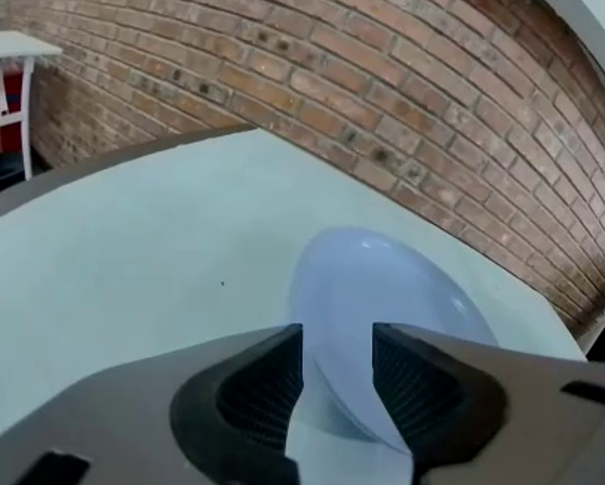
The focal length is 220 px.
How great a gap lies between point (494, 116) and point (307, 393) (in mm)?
638

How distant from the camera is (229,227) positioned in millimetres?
228

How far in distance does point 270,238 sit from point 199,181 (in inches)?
4.57

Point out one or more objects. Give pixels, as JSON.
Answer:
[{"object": "plate", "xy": [369, 281]}]

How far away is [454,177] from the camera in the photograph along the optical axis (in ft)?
1.514

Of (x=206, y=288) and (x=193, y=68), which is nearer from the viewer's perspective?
(x=206, y=288)

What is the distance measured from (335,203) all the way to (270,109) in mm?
314

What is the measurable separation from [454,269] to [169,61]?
35.32 inches

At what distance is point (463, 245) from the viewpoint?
53.3 centimetres

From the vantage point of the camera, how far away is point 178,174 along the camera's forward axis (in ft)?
0.828

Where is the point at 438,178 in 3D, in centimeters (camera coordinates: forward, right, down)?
(47.5, 33.7, -15.6)

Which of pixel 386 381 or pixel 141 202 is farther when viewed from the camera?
pixel 141 202

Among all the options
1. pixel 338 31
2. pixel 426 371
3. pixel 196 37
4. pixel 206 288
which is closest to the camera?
pixel 426 371

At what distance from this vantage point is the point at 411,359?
0.084 metres

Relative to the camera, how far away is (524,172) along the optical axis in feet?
1.295

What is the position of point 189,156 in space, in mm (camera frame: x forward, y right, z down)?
(290, -163, -116)

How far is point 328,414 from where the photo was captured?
13.1cm

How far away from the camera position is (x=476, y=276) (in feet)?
1.347
